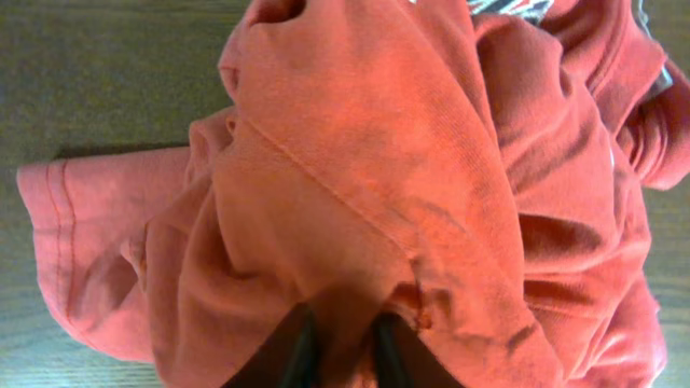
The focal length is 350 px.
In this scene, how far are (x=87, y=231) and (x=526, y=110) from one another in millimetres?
201

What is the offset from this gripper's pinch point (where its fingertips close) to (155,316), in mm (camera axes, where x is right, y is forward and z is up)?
(-63, 23, -7)

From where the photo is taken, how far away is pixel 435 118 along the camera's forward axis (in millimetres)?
89

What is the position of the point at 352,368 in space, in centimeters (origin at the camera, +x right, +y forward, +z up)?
(0.2, 8.3, -4.2)

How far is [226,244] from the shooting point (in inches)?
3.80

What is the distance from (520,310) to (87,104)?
0.213m

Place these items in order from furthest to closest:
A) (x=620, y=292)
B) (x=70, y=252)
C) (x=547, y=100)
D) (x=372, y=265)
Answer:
(x=70, y=252) → (x=620, y=292) → (x=547, y=100) → (x=372, y=265)

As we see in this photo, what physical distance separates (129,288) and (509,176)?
0.168m

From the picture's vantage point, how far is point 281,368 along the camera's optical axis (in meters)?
0.060

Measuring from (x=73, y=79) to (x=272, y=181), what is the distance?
161 mm

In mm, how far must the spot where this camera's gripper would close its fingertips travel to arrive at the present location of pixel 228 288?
32

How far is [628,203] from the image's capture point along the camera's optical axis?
131mm

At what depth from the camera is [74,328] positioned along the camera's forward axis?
0.539ft

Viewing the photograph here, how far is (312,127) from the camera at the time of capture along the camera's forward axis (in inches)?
3.37

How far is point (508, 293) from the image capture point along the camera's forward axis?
9.0 cm

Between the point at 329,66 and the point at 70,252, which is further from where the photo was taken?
the point at 70,252

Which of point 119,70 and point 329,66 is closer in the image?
point 329,66

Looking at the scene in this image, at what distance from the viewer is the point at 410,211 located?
0.279 ft

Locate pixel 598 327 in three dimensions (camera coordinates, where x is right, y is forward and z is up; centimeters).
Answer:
(11.2, 15.1, -5.8)

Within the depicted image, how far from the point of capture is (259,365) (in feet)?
0.198

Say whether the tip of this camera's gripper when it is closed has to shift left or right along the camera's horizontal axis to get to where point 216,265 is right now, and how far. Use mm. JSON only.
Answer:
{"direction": "left", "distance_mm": 36}

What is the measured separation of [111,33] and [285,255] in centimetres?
17.0

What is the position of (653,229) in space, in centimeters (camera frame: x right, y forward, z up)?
(18.3, 20.3, -2.1)

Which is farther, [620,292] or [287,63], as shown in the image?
[620,292]

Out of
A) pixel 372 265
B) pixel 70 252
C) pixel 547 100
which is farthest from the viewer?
pixel 70 252

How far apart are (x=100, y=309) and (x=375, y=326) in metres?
0.144

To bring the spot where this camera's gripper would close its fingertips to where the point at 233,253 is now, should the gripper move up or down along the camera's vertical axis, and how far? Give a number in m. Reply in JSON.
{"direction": "up", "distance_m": 0.018}
